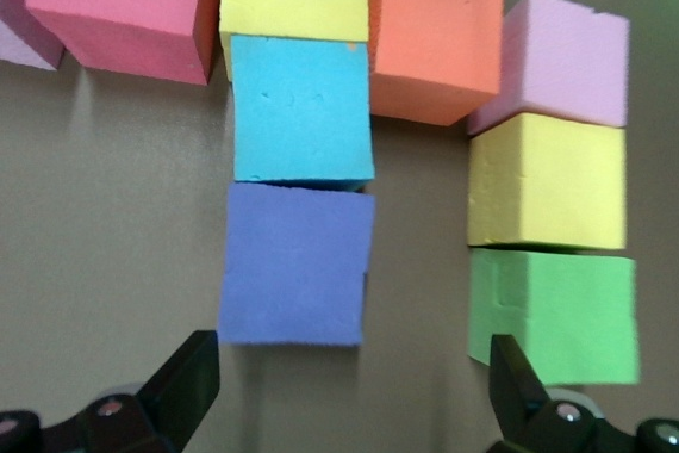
<question>The pink block at pixel (565, 50): lateral and vertical shift needed to align the TCP?
(A) left by 10.0cm, then down by 12.3cm (B) right by 10.0cm, then up by 12.3cm (C) left by 10.0cm, then up by 12.3cm (D) right by 10.0cm, then down by 12.3cm</question>
<answer>B</answer>
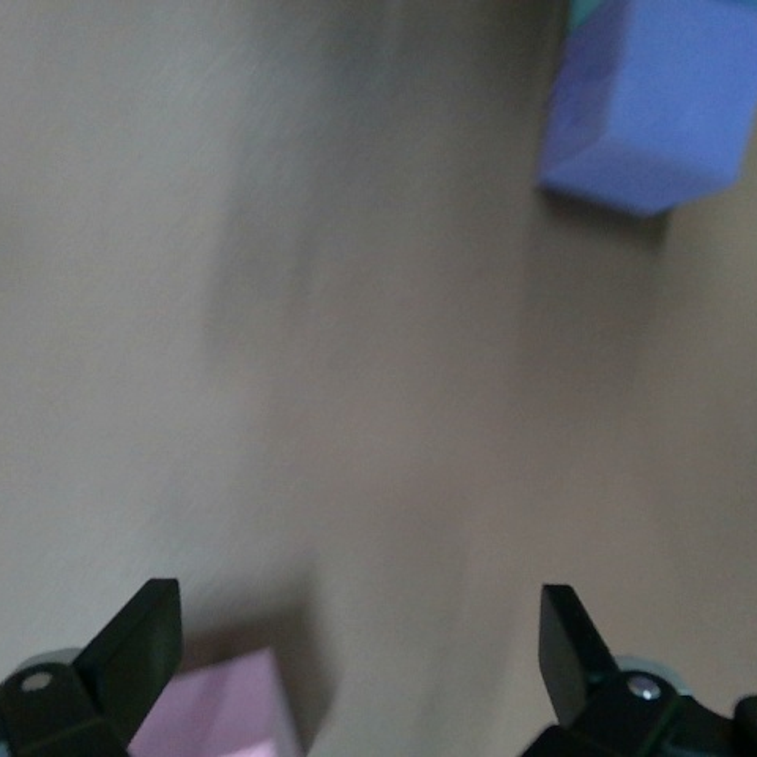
<question>The pink block at pixel (218, 710): lateral and vertical shift needed to align the TCP?
(A) right by 6.1cm, then up by 7.0cm (B) left by 6.1cm, then up by 7.0cm (C) left by 6.1cm, then down by 7.0cm (D) right by 6.1cm, then down by 7.0cm</question>
<answer>C</answer>
